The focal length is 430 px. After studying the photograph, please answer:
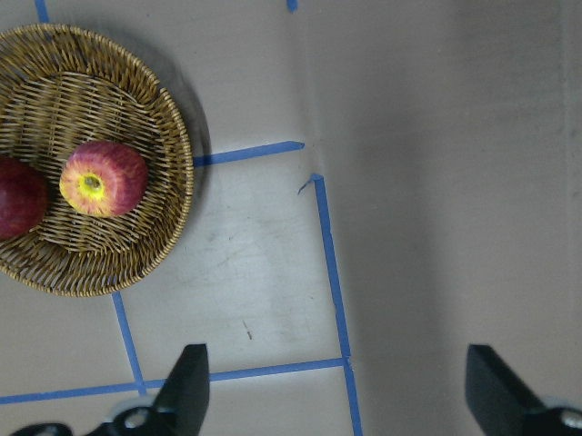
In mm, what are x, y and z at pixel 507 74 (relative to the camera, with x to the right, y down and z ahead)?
(190, -131, 385)

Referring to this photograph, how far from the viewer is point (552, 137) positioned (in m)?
0.396

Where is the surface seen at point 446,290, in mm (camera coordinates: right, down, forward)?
(152, 75, 436)

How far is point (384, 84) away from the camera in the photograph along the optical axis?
394 mm

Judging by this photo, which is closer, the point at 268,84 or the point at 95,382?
the point at 268,84

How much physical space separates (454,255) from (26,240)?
0.436 metres

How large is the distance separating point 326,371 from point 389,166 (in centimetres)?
23.1

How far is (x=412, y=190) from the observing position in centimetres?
41.5

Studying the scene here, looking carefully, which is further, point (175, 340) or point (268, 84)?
point (175, 340)

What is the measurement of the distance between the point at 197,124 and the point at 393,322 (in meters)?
0.284

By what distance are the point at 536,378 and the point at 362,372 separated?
0.611ft

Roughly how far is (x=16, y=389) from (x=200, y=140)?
37.2 cm

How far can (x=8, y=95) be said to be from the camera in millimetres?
411

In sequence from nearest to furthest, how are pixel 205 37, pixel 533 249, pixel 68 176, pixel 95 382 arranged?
pixel 68 176 → pixel 205 37 → pixel 533 249 → pixel 95 382

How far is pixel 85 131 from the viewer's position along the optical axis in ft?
1.359

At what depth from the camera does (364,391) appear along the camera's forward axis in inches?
18.40

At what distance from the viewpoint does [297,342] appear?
0.459 m

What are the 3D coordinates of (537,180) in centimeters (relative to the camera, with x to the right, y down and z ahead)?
(22.9, -3.6, 40.6)

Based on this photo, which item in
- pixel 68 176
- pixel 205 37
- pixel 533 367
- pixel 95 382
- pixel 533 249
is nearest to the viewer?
pixel 68 176

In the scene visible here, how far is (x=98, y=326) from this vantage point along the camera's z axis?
469 millimetres

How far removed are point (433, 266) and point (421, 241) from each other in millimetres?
30

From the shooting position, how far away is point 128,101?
1.339ft

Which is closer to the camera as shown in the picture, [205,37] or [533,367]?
[205,37]
